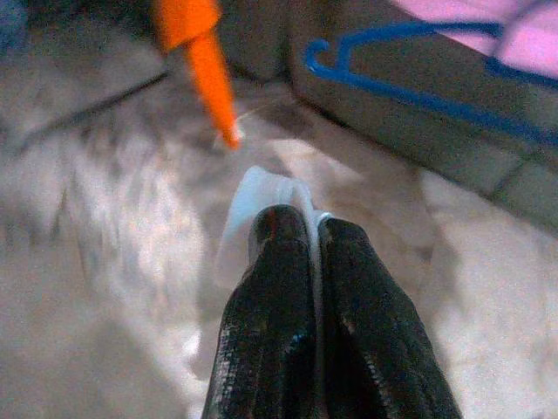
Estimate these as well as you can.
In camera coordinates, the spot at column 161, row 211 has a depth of 89.7 cm.
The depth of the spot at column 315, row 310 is 6.8 cm.
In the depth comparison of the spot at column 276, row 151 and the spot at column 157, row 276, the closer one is the spot at column 157, row 276.
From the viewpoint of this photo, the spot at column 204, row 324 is 74.3 cm away.
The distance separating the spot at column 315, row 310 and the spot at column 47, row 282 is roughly 91.5 cm.
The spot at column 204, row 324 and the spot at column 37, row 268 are 42.3 cm apart.
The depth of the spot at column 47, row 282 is 79.5 cm.
